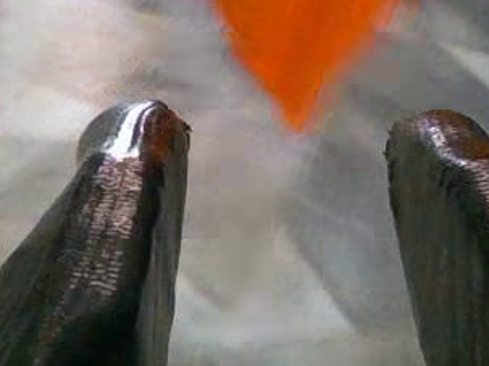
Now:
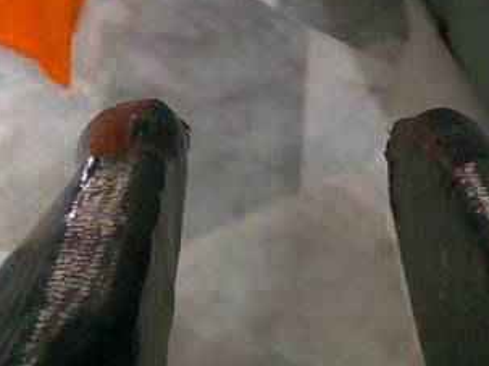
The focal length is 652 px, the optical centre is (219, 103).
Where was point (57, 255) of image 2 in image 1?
on the gripper
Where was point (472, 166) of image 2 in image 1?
on the gripper
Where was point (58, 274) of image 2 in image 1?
on the gripper
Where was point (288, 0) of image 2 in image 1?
out of view
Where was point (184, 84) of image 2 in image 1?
hidden
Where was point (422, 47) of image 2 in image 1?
out of view
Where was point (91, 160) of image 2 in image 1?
on the gripper
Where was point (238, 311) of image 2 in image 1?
out of view
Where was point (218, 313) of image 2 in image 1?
out of view
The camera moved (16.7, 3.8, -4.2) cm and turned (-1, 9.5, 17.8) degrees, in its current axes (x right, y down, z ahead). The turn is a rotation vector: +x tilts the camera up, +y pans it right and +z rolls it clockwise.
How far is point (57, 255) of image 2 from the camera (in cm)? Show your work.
Same point in image 1: it moves with the camera, so can't triangulate
Depth by eye ≈ 6.2 cm
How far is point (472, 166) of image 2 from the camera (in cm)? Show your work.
Same point in image 1: it moves with the camera, so can't triangulate
Depth by eye ≈ 7.6 cm
